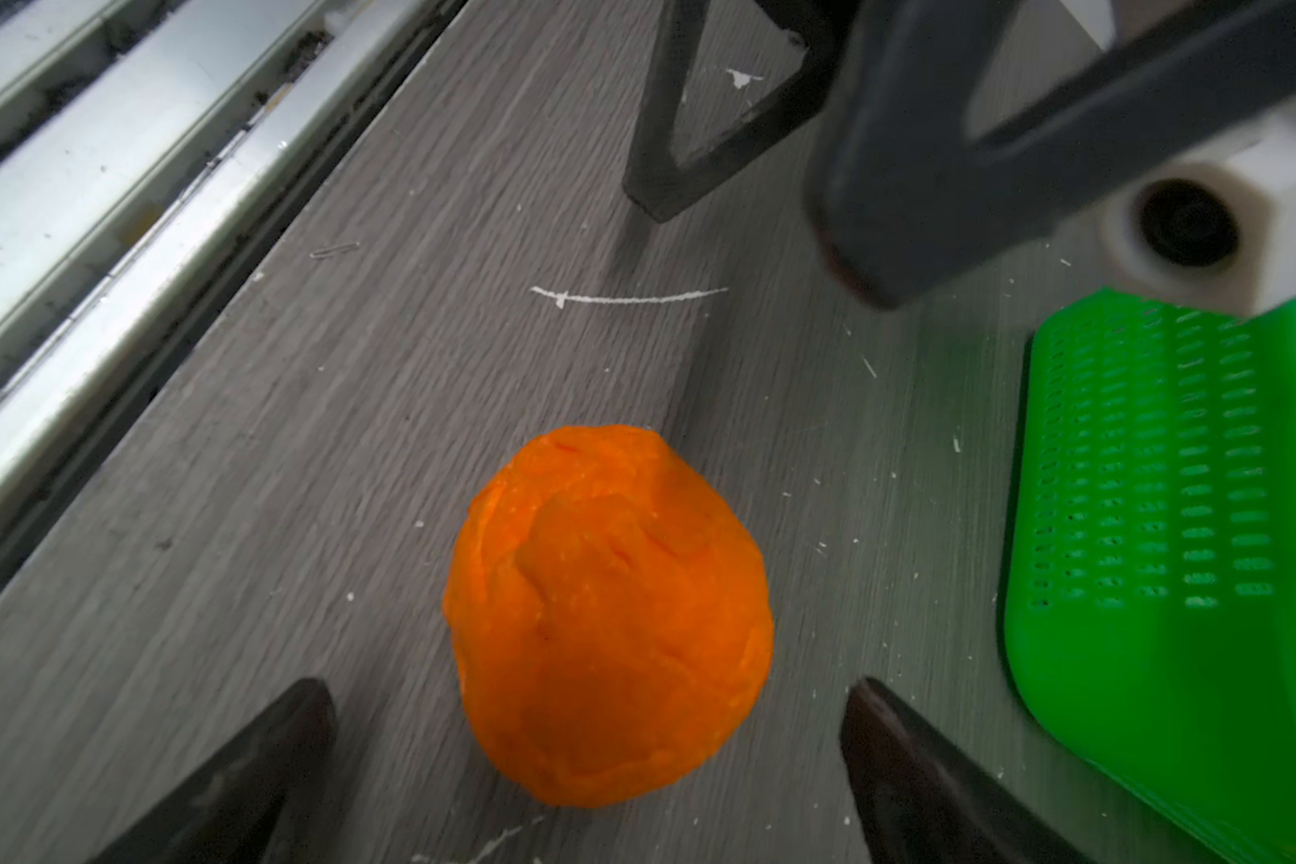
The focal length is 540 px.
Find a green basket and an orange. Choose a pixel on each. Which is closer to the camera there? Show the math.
Green basket: pixel (1201, 579), depth ≈ 16.6 cm
Orange: pixel (606, 599), depth ≈ 9.0 cm
Comparison: 9.0 < 16.6
Answer: orange
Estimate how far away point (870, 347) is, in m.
0.230
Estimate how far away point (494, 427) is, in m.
0.155
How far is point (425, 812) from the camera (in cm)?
12.6
